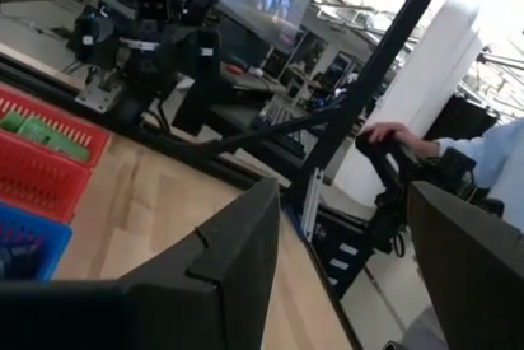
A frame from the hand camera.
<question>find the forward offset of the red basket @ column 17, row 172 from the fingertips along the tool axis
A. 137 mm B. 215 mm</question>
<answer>B. 215 mm</answer>
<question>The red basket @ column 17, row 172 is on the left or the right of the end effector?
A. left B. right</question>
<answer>A. left</answer>
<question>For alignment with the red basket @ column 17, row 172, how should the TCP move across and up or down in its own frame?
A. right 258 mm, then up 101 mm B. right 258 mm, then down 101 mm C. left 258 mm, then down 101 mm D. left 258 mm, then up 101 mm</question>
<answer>C. left 258 mm, then down 101 mm</answer>
